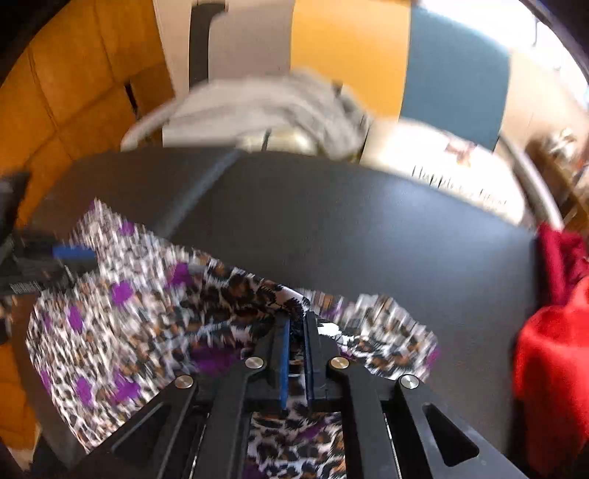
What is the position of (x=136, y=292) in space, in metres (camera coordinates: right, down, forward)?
(-0.131, 0.028, 0.157)

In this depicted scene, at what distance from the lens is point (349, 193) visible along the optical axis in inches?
9.87

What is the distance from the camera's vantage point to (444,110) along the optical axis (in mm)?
484

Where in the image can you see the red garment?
[548, 353]

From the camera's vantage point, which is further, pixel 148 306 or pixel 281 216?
pixel 281 216

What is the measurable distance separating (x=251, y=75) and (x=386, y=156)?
601 millimetres

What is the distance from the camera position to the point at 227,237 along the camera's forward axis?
0.226 meters

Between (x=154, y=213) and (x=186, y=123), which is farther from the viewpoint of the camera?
(x=186, y=123)

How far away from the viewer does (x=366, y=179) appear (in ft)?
0.866

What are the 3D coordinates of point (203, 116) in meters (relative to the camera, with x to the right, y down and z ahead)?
(-0.264, -0.418, 0.542)

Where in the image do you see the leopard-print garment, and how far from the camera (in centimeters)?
(122, 324), 14.3 centimeters

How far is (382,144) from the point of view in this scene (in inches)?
18.32

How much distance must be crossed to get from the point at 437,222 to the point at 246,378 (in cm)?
25.3

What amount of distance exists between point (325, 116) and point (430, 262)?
1.710 ft

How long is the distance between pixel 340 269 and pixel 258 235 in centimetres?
8.7

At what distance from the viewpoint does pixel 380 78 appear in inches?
19.59

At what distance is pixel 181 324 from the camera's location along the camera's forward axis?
144mm

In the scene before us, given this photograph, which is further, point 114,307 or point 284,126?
point 284,126

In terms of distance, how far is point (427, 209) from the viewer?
0.234m
